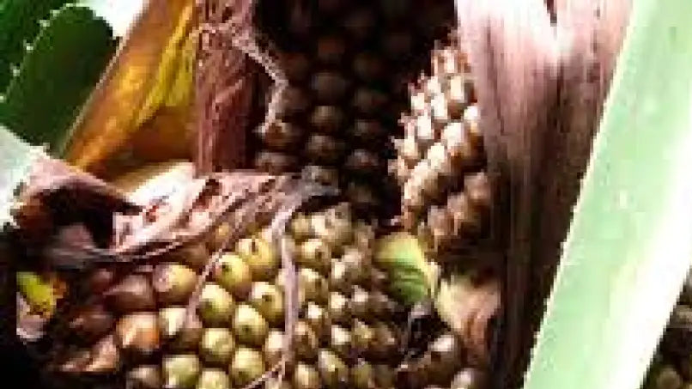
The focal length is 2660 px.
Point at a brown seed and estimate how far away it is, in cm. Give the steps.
Pixel: (130, 294)
Edges: (104, 299), (154, 291)
Size in the image = sqrt((154 - 104)^2 + (299 - 291)^2) = 51 px
True size ≈ 1.4 cm
Distance = focal length * true size / size in the image = 2660 * 1.4 / 51 = 73.0 cm
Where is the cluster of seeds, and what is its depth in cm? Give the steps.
Pixel: (249, 347)
Edges: (58, 355), (401, 344)
Size in the image = sqrt((401 - 58)^2 + (355 - 344)^2) = 343 px
True size ≈ 9.8 cm
Distance = focal length * true size / size in the image = 2660 * 9.8 / 343 = 76.0 cm
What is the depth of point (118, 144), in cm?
84.1
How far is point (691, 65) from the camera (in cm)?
62.3
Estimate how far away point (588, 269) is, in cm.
61.0
